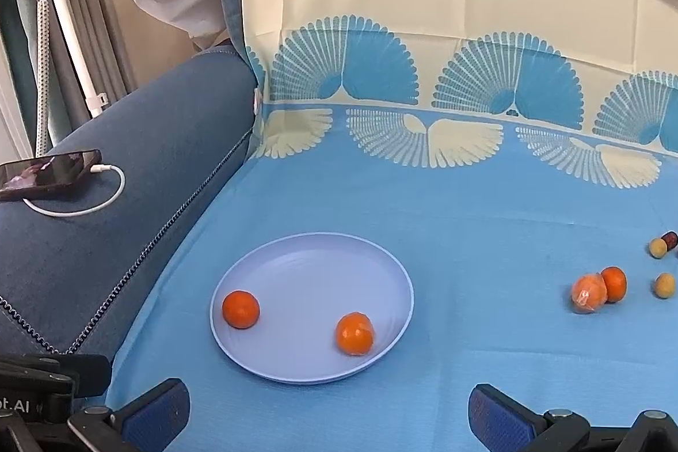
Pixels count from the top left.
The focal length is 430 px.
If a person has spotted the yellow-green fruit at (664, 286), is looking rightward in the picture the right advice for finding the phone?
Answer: No
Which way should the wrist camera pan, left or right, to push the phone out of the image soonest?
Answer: Right
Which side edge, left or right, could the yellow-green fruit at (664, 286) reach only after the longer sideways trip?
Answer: Left
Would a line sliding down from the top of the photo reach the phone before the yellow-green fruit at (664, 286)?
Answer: Yes
